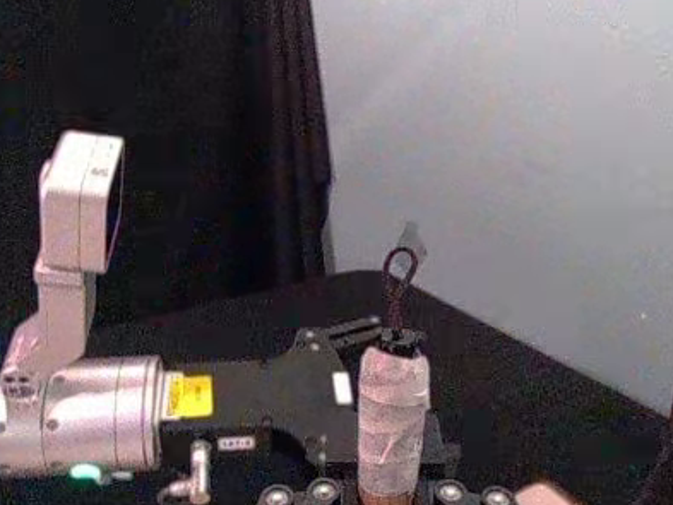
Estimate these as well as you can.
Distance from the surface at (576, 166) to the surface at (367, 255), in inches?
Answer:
15.7
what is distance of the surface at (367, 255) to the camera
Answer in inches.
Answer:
36.8
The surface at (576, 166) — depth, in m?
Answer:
0.581
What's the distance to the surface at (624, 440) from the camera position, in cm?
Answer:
52.6
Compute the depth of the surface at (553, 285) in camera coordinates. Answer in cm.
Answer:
63.4
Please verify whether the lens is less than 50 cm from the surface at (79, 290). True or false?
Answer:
true
